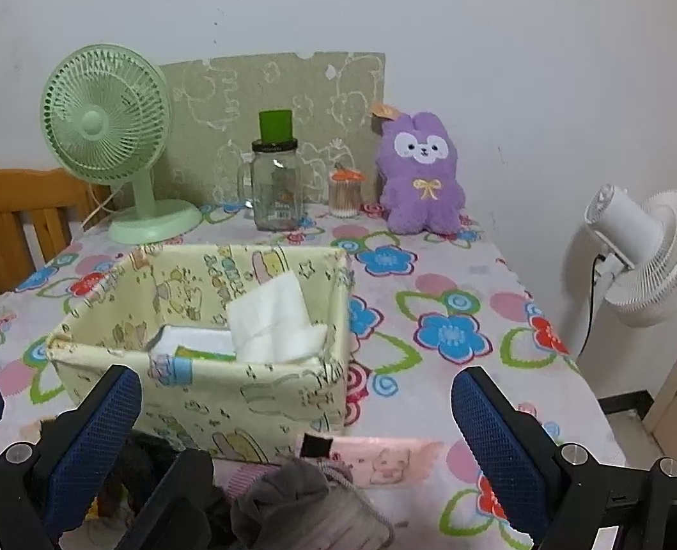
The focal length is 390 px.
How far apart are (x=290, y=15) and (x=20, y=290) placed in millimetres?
632

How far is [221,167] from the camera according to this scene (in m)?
0.709

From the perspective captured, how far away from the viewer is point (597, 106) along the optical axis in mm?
639

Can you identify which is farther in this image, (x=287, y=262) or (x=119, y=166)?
(x=119, y=166)

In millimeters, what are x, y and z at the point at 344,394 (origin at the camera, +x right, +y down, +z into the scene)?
(4, 68, 218)

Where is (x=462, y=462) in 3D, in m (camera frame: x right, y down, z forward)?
(0.093, 0.136, 0.254)

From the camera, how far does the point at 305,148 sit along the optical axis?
696 mm

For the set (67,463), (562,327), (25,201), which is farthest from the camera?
(562,327)

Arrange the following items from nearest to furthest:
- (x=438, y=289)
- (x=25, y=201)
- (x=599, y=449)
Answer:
(x=599, y=449) < (x=438, y=289) < (x=25, y=201)

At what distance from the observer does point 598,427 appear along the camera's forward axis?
0.266 metres

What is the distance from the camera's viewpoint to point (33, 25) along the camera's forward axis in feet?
1.713

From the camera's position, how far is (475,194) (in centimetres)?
73.5

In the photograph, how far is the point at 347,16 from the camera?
0.579m

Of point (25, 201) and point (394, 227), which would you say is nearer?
point (394, 227)

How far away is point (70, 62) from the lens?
0.398m

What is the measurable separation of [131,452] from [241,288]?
0.181 meters

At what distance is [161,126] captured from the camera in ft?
1.590

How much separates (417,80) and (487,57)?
148mm

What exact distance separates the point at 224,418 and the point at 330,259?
0.162 metres

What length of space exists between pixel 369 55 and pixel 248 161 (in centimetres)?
29.9

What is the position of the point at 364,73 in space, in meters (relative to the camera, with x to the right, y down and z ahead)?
(0.052, -0.354, 0.630)

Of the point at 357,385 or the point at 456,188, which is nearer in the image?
the point at 357,385

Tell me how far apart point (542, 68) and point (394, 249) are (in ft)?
1.584
